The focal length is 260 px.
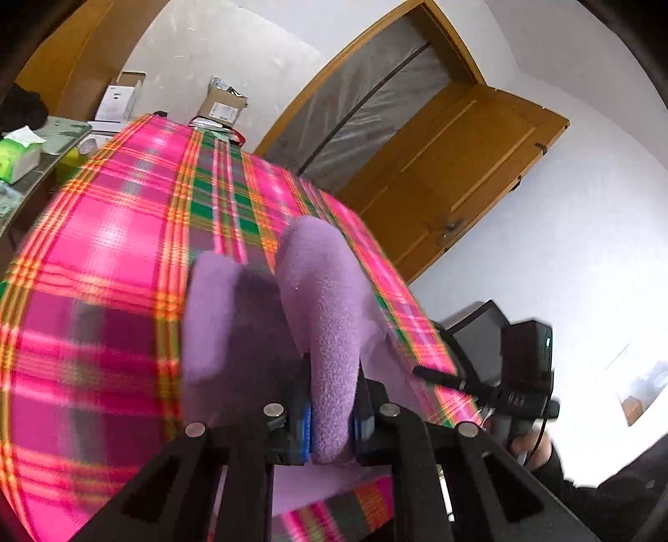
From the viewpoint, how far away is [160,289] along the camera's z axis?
187 mm

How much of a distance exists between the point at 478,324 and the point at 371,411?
130.0 centimetres

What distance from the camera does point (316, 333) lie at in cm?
10.3

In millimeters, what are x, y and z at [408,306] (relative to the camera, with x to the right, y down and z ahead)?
(183, 32, 593)

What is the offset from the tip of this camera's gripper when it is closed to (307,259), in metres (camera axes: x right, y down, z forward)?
(-0.013, -0.053, 0.009)

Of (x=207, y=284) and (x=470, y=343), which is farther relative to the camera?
(x=470, y=343)

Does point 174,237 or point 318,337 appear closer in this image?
point 318,337

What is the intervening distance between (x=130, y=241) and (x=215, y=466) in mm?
229

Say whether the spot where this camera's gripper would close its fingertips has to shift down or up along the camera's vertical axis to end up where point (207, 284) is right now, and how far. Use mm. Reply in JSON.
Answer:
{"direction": "up", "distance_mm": 41}

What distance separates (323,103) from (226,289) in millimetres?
1693

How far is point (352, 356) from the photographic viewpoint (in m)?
0.10

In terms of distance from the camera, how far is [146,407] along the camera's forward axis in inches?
4.78

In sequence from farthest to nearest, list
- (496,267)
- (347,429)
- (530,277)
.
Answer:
(496,267)
(530,277)
(347,429)

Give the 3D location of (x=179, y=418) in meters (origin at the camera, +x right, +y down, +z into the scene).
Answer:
(-0.102, 0.084, 0.134)

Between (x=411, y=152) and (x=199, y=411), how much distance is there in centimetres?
182.0

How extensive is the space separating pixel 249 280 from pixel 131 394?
138 millimetres

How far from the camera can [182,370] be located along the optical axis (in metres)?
0.14

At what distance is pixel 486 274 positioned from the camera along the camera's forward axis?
1.21m

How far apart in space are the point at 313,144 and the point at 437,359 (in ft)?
5.37

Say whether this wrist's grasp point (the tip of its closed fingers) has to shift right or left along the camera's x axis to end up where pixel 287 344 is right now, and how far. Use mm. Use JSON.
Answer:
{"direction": "left", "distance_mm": 36}

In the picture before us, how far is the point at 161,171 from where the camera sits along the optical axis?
285 millimetres

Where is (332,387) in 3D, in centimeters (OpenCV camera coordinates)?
(0.0, 3.3, 8.5)

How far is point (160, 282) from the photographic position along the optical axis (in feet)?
0.62

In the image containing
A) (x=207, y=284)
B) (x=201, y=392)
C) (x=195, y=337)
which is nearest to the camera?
(x=201, y=392)

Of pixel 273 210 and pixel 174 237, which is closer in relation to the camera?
pixel 174 237

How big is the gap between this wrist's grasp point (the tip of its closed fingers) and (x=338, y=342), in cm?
3.7

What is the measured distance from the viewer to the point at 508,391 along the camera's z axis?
0.18 metres
